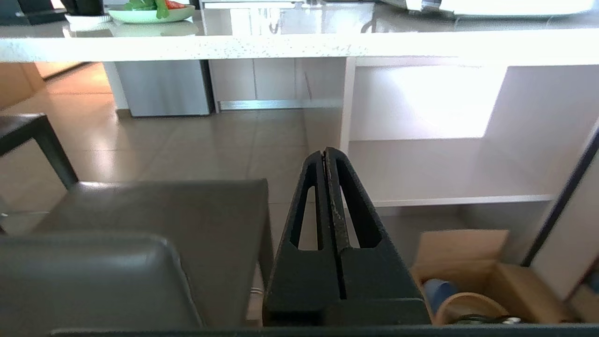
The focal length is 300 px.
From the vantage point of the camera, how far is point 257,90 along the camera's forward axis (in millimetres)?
2398

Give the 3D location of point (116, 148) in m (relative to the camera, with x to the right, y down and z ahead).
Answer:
(-1.205, -0.140, 1.943)

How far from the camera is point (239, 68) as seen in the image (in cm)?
229.6

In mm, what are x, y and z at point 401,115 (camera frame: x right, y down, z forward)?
(325, -177, 968)

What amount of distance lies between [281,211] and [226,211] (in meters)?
0.881

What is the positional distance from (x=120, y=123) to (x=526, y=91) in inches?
97.31

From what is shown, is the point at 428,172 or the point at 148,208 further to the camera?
the point at 428,172

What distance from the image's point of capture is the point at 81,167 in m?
1.769

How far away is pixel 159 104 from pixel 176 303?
240.3 cm

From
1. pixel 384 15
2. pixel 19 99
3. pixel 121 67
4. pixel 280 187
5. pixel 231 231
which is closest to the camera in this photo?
pixel 231 231

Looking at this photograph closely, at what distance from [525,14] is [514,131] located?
1.247 ft

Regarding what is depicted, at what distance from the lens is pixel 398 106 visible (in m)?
0.951

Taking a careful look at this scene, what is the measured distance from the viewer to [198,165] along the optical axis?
69.15 inches

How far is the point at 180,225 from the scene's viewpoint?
0.504m

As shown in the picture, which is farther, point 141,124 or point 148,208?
point 141,124

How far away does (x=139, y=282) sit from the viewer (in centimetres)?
19.4

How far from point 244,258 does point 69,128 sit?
246.4 centimetres

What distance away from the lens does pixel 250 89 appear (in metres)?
2.391

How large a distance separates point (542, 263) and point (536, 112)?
42.3 centimetres

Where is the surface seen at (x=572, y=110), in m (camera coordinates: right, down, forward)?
(0.648, -0.142, 0.707)

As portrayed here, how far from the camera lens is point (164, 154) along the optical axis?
1876mm

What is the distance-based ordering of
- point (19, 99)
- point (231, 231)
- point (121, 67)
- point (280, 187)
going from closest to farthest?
point (231, 231) → point (280, 187) → point (121, 67) → point (19, 99)

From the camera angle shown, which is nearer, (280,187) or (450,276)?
(450,276)
